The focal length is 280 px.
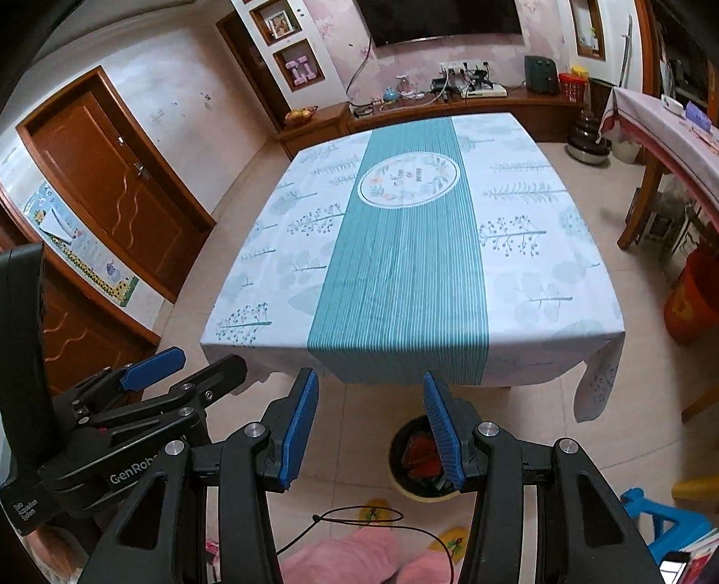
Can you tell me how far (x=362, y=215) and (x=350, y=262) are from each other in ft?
0.362

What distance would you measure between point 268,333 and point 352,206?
28.3 cm

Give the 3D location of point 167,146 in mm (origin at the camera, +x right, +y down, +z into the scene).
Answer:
(-1809, -1385, 1915)

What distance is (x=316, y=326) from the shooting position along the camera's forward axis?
387 mm

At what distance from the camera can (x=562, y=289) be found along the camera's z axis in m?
0.297

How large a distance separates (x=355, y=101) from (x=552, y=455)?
2.664m

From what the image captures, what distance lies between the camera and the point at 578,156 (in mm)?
1422

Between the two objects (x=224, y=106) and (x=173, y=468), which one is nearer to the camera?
(x=173, y=468)

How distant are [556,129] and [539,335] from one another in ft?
7.578

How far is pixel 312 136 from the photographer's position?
6.023 feet

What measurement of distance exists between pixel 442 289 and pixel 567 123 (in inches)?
92.33

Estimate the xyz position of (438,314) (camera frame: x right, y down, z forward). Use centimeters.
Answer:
(9.8, 2.7, 33.9)

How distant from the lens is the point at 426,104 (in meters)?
1.671

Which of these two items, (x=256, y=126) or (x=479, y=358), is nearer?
(x=479, y=358)

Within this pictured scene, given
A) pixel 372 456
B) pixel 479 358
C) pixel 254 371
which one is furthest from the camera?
pixel 372 456

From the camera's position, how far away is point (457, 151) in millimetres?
543

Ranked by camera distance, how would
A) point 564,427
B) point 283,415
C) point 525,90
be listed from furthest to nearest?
point 525,90 → point 564,427 → point 283,415

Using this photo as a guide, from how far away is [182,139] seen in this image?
81.41 inches

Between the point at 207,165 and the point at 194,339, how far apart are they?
6.360 feet

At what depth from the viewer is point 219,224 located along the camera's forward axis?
238.4 centimetres

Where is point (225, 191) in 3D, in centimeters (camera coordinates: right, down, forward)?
(-150.0, -113.7, 275.2)

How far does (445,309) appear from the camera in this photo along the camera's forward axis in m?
0.340

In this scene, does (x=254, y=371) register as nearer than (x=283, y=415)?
No
